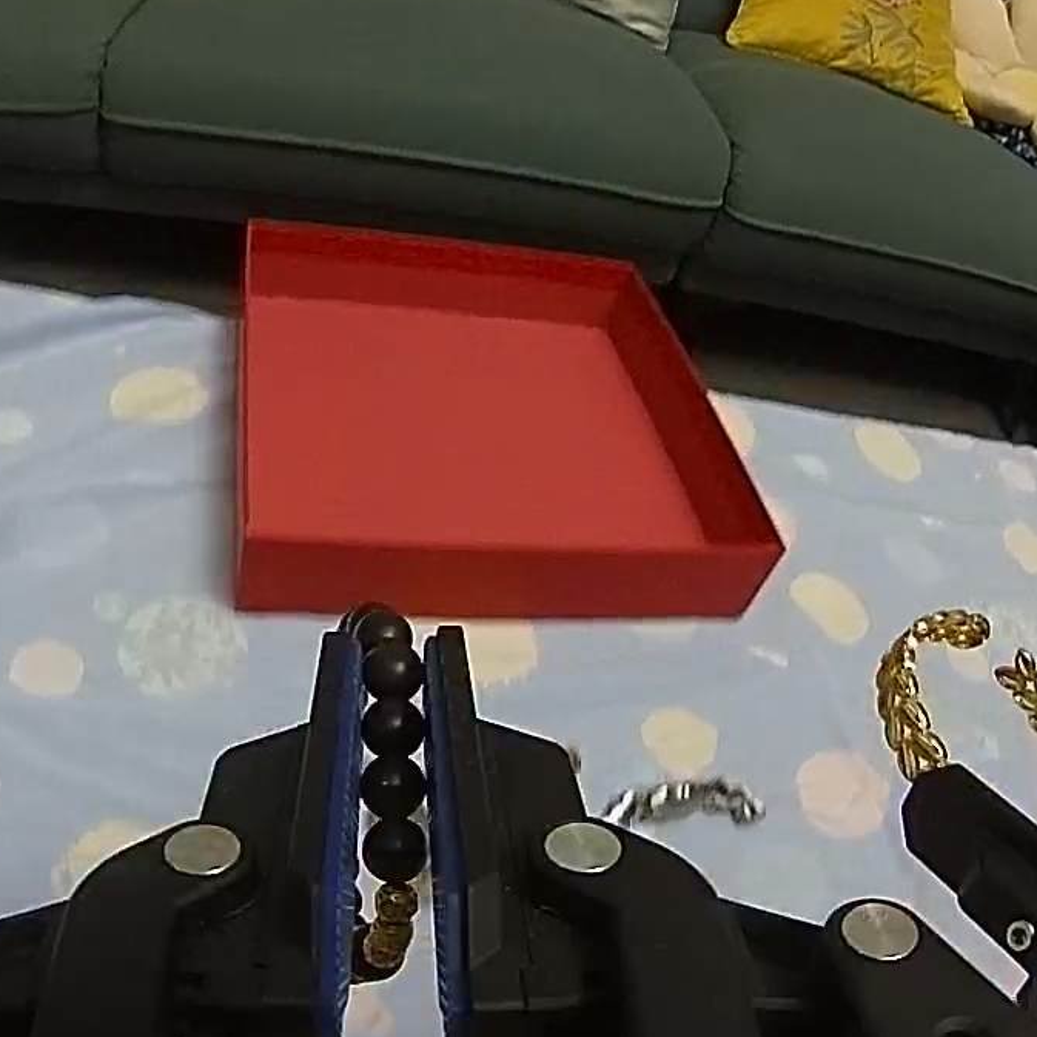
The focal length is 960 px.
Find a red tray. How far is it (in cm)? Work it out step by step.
Pixel: (469, 432)
Edge pixels: (239, 415), (725, 433)
Size in the image = √((725 − 239)² + (433 − 415)²) = 486 px
Physical size ≈ 25.2 cm
Depth = focal length × physical size / size in the image = 960 × 25.2 / 486 = 49.8 cm
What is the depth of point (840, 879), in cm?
33.0
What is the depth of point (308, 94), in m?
0.955
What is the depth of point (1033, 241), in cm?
108.7
